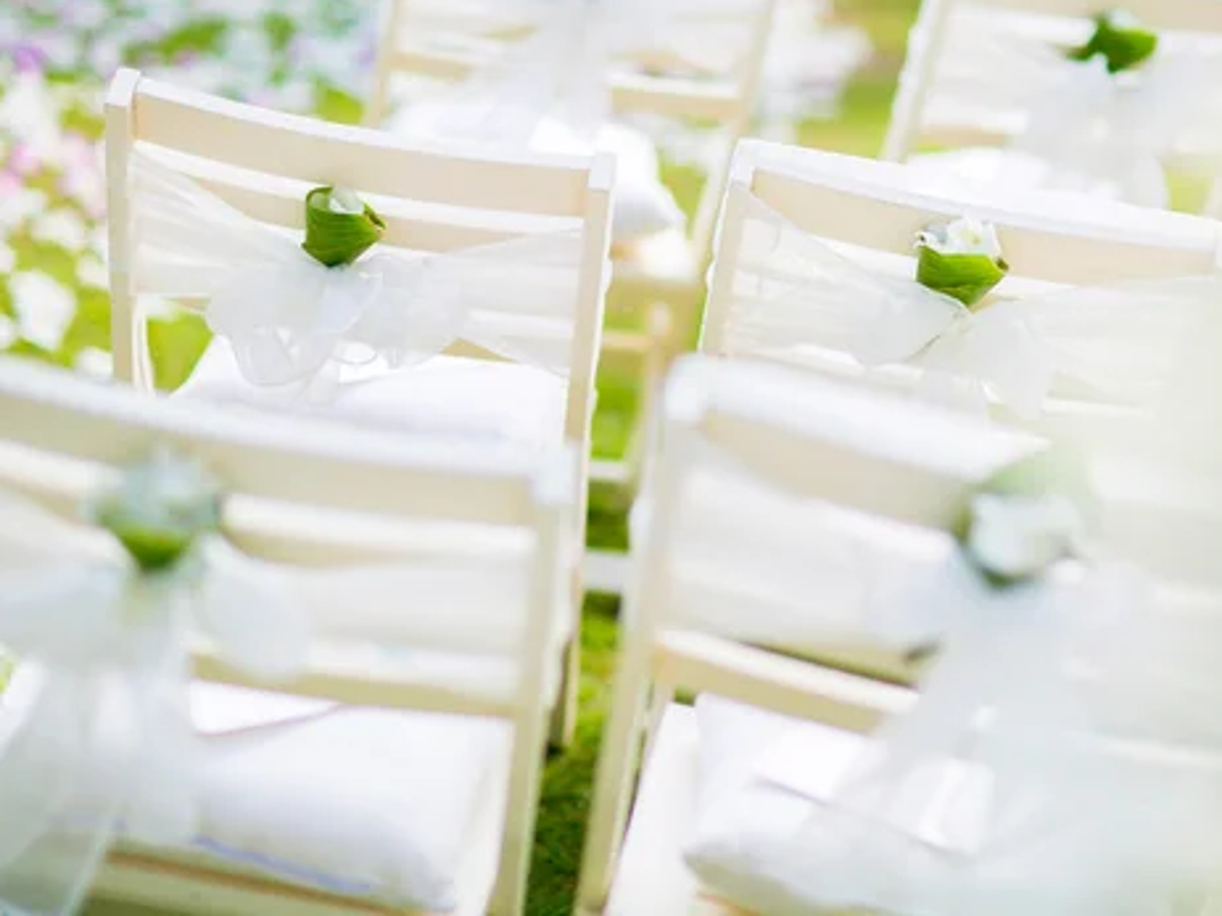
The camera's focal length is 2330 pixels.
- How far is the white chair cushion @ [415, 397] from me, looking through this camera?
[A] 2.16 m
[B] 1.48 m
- [A]
